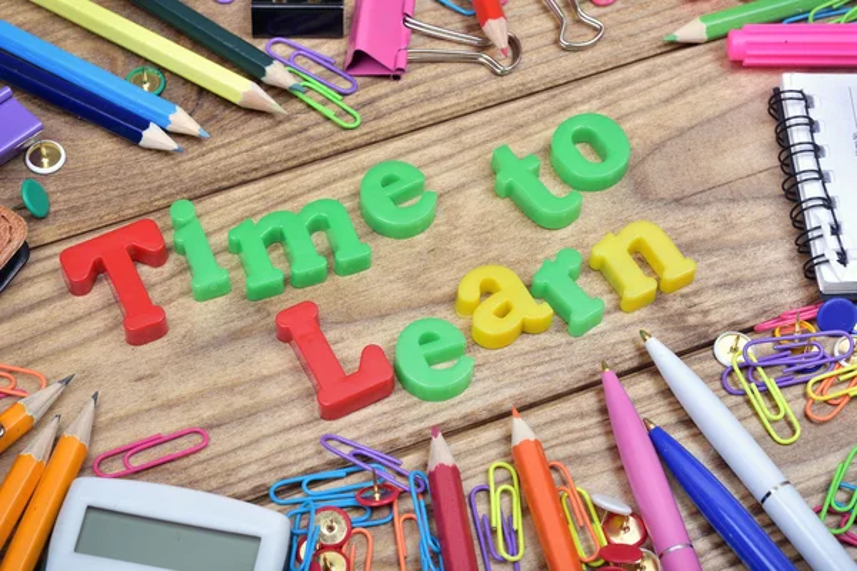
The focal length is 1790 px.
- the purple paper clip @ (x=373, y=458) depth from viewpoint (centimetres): 41.8
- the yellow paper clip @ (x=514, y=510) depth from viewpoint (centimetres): 41.2
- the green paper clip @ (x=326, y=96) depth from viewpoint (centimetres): 46.9
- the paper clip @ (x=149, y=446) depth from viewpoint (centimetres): 41.8
